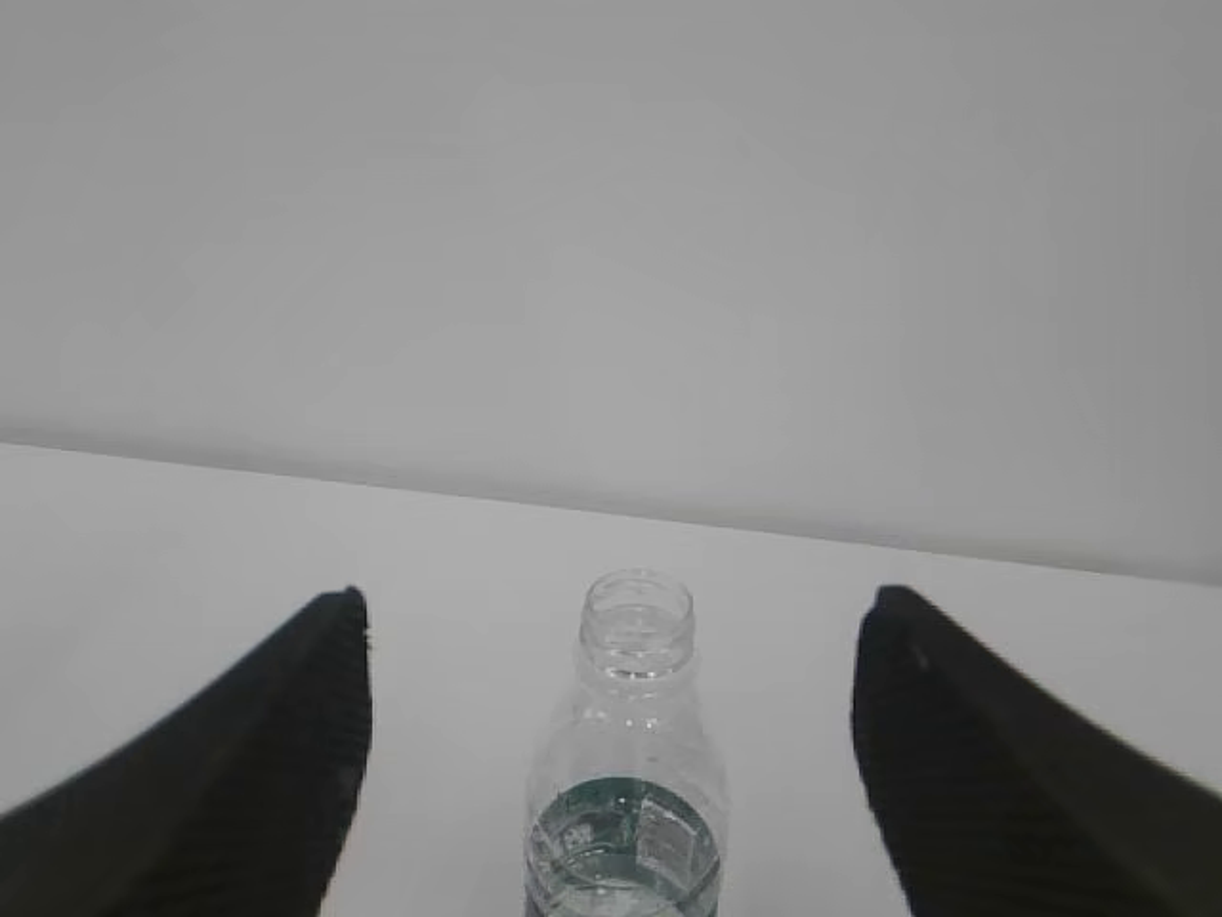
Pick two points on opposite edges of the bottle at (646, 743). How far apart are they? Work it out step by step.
Physical size ≈ 4.7 cm
Opposite edges: (545, 743), (711, 743)
Size in pixels = 711 - 545 = 166 px
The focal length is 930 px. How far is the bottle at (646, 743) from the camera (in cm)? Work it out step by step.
Distance from the camera = focal length * physical size / size in pixels = 930 * 4.7 / 166 = 26.3 cm
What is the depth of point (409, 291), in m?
0.542
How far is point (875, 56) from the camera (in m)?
0.447
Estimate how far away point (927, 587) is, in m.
0.528
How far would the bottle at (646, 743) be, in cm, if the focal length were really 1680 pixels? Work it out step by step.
Distance from the camera = focal length * physical size / size in pixels = 1680 * 4.7 / 166 = 47.6 cm
